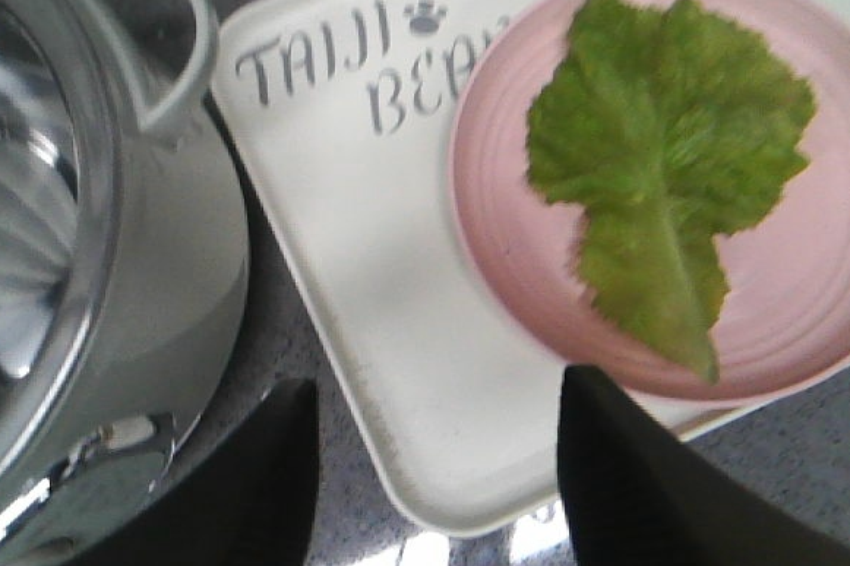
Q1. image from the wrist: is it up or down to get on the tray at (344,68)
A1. up

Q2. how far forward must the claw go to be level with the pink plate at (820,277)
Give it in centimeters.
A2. 18.5 centimeters

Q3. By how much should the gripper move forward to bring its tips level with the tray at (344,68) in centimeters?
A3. 25.6 centimeters

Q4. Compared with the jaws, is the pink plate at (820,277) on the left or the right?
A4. right

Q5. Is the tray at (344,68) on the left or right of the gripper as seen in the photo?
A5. left

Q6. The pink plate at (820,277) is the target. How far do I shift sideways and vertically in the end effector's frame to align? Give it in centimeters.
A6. right: 17.0 centimeters, down: 6.1 centimeters

